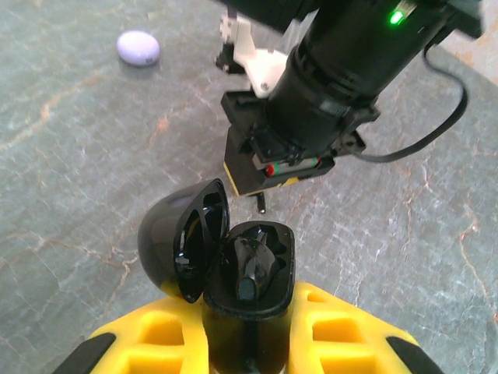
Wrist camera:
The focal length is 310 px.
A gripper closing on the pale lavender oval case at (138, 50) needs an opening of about 4.8 cm.
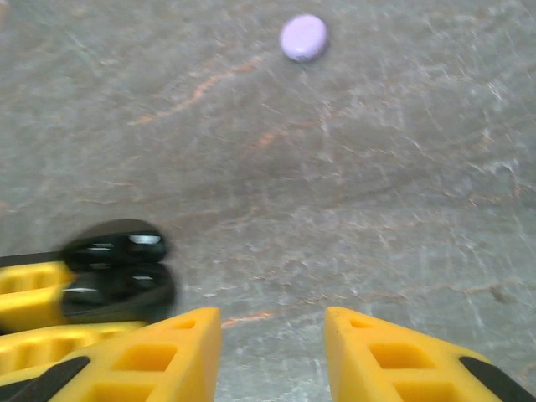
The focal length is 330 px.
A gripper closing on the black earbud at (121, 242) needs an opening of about 2.0 cm.
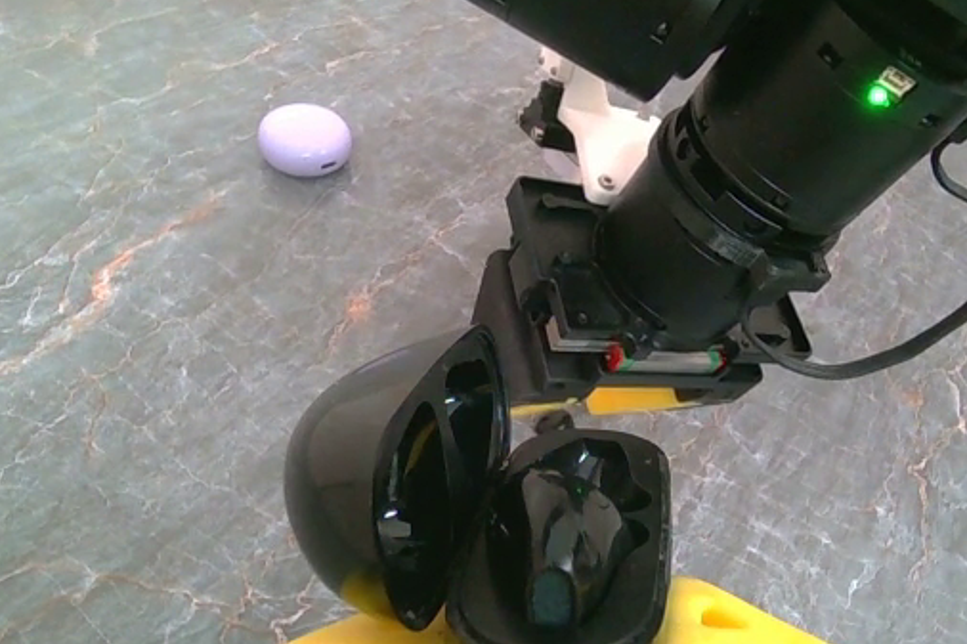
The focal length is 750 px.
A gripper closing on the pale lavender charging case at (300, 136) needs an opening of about 4.7 cm.
